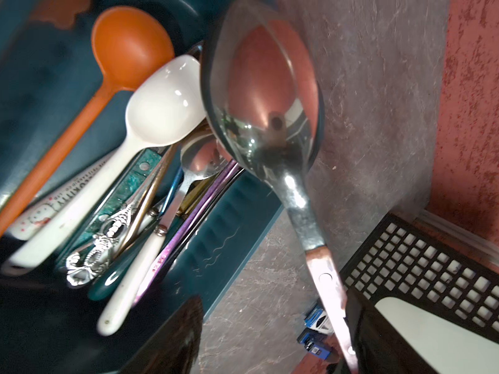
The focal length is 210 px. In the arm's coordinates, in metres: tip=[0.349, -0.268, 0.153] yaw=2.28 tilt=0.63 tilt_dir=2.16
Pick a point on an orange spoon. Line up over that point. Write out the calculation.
Orange spoon: pixel (131, 44)
Where the gripper would land: (194, 190)
Gap right in the image ≈ -0.015 m
Gap up in the image ≈ 0.096 m
Image right, in the arm's axes = (cos(yaw), sin(yaw)) = (cos(2.28), sin(2.28)) = (-0.651, 0.759)
Image up, in the arm's axes = (-sin(yaw), cos(yaw)) = (-0.759, -0.651)
Move = gap right × image right + gap up × image up = -0.015 × (-0.651, 0.759) + 0.096 × (-0.759, -0.651) = (-0.063, -0.074) m
New position = tip + move = (0.349, -0.268) + (-0.063, -0.074) = (0.286, -0.342) m
Length of the move = √((-0.063)² + (-0.074)²) = 0.097 m
Lined up before the move (within 0.02 m)? 0.097 ≥ 0.02, so no
